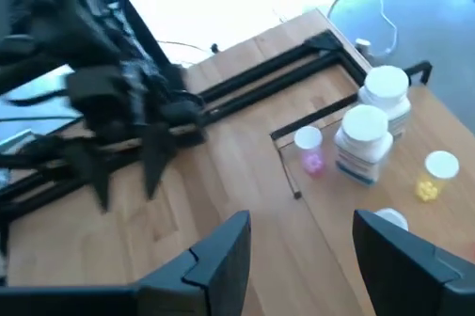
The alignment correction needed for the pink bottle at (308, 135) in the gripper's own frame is 0.023 metres right and 0.028 metres down.
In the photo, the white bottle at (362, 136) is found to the right of the gripper.
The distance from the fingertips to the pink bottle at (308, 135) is 0.235 metres.
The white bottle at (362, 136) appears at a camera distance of 0.258 metres.
